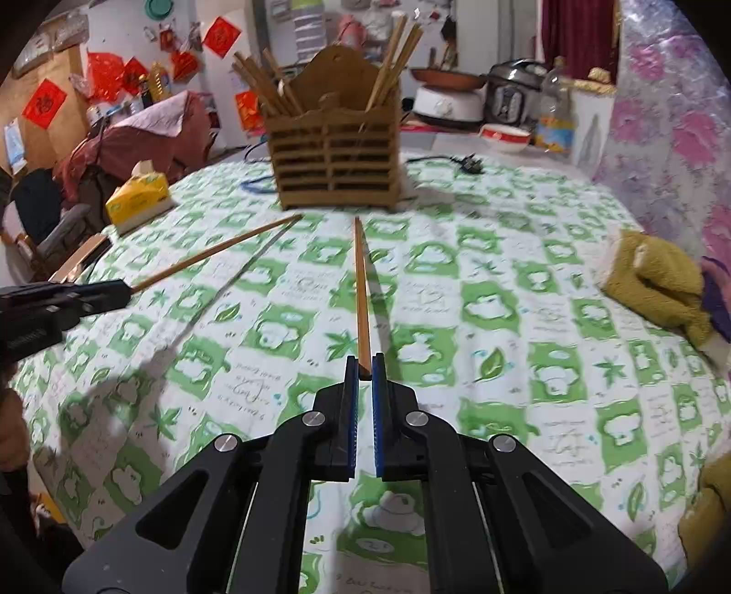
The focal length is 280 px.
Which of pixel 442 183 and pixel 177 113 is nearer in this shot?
pixel 442 183

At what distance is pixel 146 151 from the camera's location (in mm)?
1101

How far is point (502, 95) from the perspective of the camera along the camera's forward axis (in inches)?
23.97

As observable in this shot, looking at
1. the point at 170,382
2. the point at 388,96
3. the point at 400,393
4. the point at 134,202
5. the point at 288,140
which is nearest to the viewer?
the point at 400,393

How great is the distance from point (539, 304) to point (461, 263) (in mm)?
73

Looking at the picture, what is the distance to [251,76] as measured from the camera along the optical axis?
0.701 feet

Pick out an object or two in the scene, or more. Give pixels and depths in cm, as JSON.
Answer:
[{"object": "tablecloth", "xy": [503, 274], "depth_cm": 21.1}, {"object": "wooden holder", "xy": [336, 160], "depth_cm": 28.0}]

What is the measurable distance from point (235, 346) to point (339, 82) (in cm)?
30.1

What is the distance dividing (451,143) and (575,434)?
0.686m

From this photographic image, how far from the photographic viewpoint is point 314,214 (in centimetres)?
30.8

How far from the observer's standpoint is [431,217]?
11.24 inches

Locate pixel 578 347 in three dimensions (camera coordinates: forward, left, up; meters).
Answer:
(0.151, -0.147, -0.038)

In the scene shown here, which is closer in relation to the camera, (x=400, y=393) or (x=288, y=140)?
(x=400, y=393)

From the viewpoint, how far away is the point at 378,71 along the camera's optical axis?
0.246 m

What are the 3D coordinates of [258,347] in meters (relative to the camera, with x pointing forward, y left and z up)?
(0.171, 0.070, -0.036)

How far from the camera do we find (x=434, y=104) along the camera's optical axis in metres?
0.684

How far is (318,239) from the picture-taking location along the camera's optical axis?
267mm

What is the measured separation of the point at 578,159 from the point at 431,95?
1.662ft
